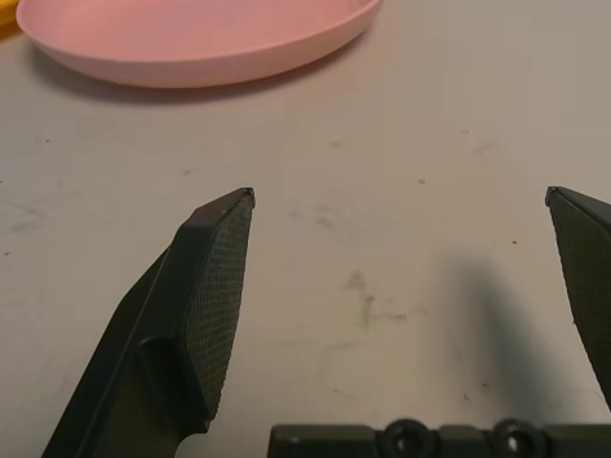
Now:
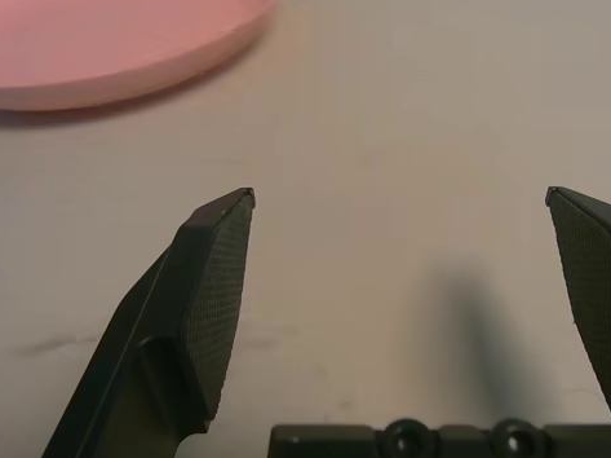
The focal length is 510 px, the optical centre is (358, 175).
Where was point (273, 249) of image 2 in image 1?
[389, 229]
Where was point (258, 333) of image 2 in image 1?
[386, 307]
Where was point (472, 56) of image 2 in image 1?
[566, 54]
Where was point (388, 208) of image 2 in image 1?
[500, 195]
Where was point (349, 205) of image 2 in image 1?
[460, 191]
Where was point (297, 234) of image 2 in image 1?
[412, 217]
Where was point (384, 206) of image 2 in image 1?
[495, 193]
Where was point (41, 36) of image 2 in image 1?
[147, 30]
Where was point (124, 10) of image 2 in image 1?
[221, 8]
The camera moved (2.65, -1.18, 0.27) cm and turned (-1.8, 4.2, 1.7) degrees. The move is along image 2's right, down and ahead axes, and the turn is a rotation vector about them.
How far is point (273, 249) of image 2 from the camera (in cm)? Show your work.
In image 1: (389, 229)
Lens distortion: small
Without the rotation = (389, 229) rotated by (1.8, -4.2, -1.7) degrees = (353, 212)
Shift in x = 353 - 273 = 80 px
Pixels from centre = 353 - 358 = -5 px
Depth = (focal length · move right - pixels from centre · move ahead) / shift = (510 · 2.65 - (-5) · 0.27) / 80 = (1351.5 - (-1.35)) / 80 = 1352.85 / 80 = 16.9 cm
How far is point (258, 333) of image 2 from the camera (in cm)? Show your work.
In image 1: (386, 307)
Lens distortion: small
Without the rotation = (386, 307) rotated by (1.8, -4.2, -1.7) degrees = (352, 290)
Shift in x = 352 - 258 = 94 px
Pixels from centre = 352 - 358 = -6 px
Depth = (focal length · move right - pixels from centre · move ahead) / shift = (510 · 2.65 - (-6) · 0.27) / 94 = (1351.5 - (-1.62)) / 94 = 1353.12 / 94 = 14.4 cm
